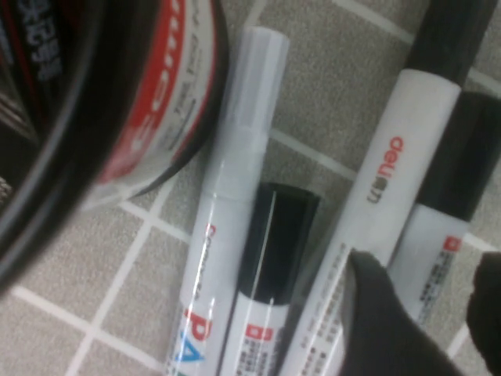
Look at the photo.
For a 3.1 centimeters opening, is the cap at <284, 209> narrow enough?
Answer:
yep
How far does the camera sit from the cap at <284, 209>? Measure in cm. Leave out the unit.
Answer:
11.9
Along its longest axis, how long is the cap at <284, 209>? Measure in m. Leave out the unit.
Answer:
0.031
